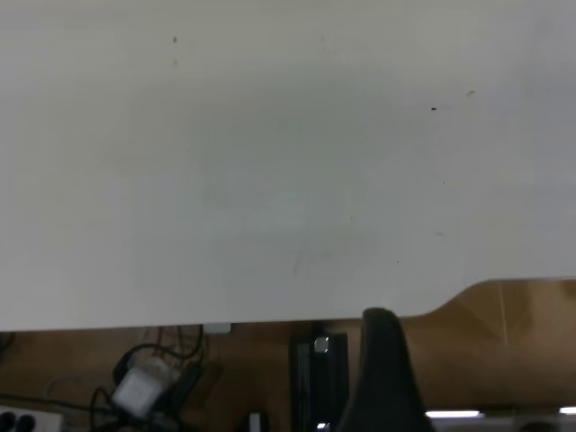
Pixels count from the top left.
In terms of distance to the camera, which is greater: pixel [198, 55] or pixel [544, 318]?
Pixel [544, 318]
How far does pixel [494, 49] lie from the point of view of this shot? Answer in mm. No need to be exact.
448 mm
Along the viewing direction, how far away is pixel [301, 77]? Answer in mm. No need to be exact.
447 mm
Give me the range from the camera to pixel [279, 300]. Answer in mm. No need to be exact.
414 mm
